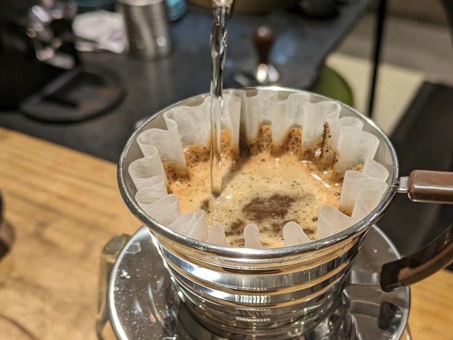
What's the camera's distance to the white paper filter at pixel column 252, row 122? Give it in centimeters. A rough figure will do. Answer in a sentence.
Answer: The z-distance from the camera to the white paper filter at pixel column 252, row 122 is 41cm.
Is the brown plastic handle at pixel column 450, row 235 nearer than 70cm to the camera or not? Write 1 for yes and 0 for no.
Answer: 1
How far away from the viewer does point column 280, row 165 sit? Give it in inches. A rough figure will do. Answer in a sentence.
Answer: Seen from the camera, point column 280, row 165 lies at a depth of 16in.
